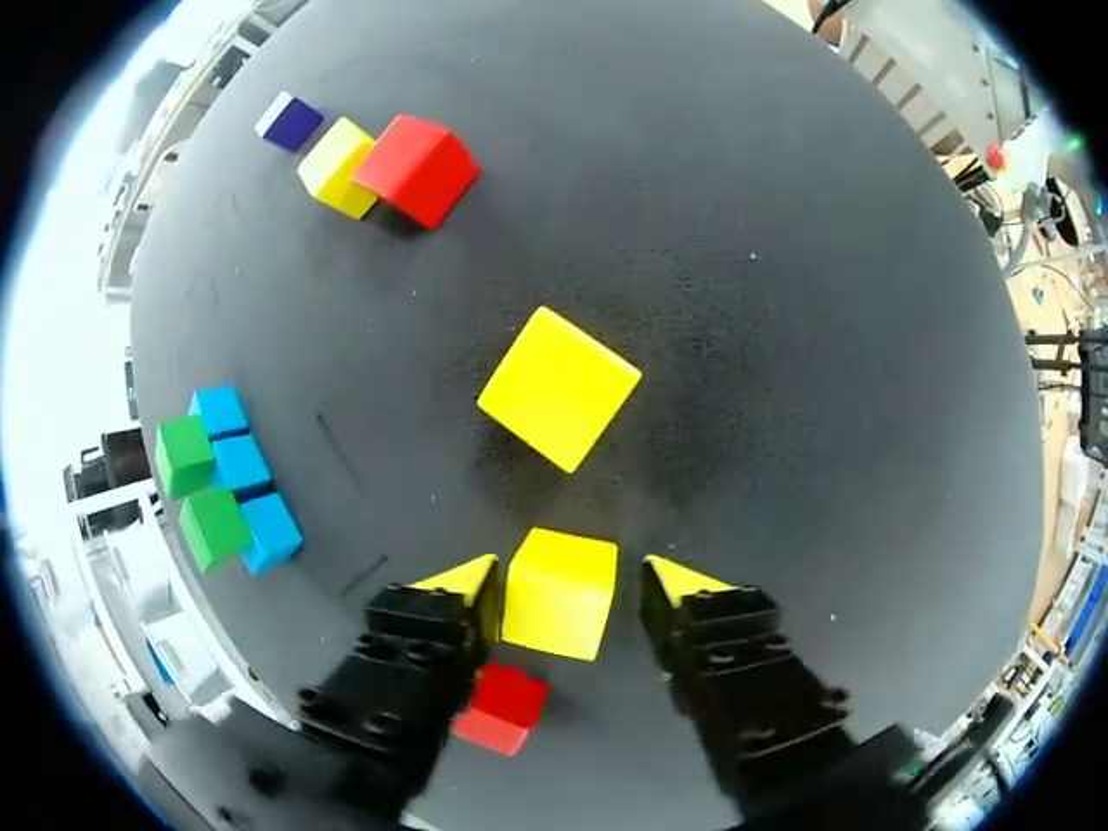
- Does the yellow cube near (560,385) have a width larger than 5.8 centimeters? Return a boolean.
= False
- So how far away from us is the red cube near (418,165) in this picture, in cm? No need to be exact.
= 9
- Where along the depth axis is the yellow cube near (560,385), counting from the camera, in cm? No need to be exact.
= 8
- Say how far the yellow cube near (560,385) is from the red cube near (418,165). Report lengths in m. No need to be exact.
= 0.08
